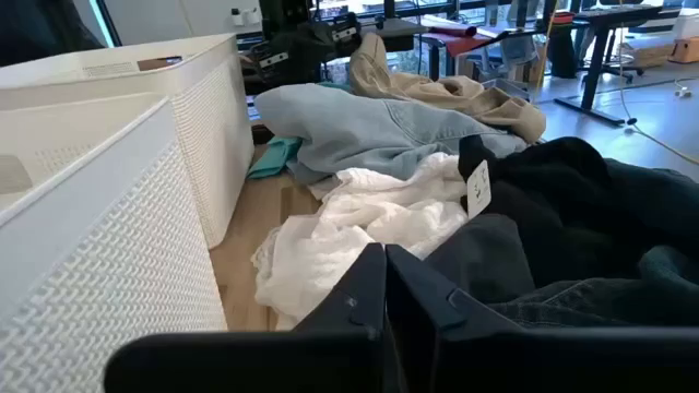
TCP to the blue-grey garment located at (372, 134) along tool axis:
32.6 cm.
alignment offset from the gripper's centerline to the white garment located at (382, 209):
Right by 1.4 cm; down by 7.4 cm.
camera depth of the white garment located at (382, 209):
33.8 cm.
